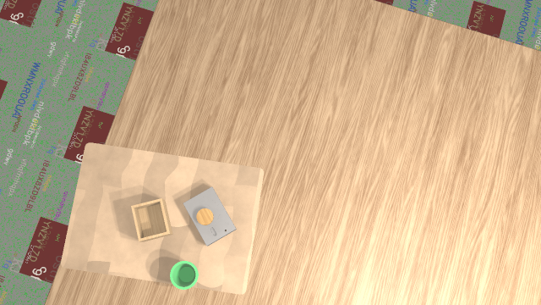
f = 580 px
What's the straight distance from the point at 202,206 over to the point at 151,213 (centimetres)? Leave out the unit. 10.8
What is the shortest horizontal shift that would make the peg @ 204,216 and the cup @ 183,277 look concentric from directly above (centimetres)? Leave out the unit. 12.0
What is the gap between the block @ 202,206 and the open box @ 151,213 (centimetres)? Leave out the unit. 3.7
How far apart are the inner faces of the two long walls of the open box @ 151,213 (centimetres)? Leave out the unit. 5.3
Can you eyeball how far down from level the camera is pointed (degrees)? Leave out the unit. 80
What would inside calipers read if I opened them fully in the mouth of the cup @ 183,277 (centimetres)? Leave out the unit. 4.5
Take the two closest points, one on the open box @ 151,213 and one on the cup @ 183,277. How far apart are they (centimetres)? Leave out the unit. 5.9
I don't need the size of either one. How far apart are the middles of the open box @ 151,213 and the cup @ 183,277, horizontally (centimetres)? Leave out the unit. 12.8
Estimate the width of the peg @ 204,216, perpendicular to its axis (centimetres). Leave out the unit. 3.4
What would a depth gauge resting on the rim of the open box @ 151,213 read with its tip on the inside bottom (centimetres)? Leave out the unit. 3.8
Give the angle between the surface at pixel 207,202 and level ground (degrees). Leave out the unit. 0
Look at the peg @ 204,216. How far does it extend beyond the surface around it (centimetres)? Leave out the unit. 1.0
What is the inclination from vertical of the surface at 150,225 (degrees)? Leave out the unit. 90
